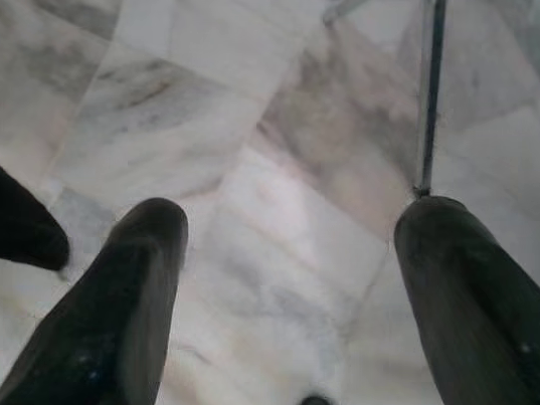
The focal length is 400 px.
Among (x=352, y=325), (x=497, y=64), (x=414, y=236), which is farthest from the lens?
(x=497, y=64)

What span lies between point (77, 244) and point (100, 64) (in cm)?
36.2

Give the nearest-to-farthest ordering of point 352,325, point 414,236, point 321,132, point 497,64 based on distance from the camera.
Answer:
point 414,236, point 352,325, point 321,132, point 497,64

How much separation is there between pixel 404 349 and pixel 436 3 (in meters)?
0.487

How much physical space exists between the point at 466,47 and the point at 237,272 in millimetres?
659

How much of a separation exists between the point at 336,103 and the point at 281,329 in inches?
16.43

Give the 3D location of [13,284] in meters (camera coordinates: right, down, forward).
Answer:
(-0.399, 0.128, 0.617)

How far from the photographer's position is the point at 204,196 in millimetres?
683

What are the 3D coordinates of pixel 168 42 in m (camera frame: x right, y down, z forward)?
(-0.201, -0.317, 0.801)

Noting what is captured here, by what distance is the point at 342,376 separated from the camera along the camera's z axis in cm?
60.8

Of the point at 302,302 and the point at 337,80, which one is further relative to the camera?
the point at 337,80

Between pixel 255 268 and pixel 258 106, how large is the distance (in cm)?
30.1

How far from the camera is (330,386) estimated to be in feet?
1.978

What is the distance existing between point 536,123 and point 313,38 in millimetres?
471

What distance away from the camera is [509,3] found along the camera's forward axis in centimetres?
89.2

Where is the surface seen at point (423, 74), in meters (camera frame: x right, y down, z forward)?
(0.216, -0.179, 0.573)

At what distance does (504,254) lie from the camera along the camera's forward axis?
0.077m

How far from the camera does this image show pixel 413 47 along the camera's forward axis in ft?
2.705

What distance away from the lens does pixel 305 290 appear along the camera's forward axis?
2.119 ft

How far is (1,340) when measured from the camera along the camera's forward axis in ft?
1.934

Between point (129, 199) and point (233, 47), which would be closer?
point (129, 199)

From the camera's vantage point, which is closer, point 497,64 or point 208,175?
point 208,175

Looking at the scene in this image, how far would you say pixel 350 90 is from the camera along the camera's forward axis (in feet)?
2.528
